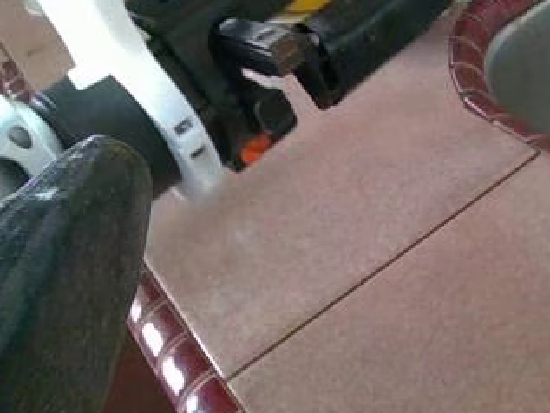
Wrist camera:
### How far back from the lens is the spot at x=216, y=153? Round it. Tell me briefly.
Around 21 centimetres.

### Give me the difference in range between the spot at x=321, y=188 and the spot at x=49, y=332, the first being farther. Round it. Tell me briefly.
Close to 20 centimetres.

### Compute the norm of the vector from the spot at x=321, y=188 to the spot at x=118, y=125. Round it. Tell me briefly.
About 10 centimetres, straight-line.

